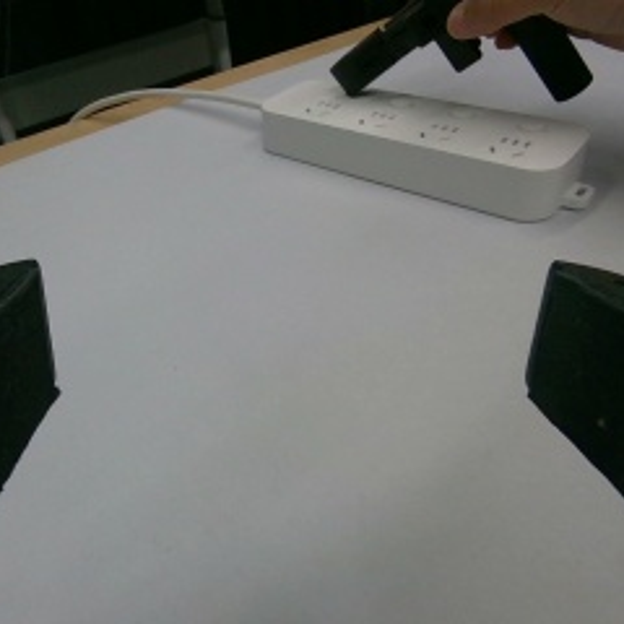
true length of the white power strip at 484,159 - 199 millimetres.
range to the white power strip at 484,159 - 303 millimetres.
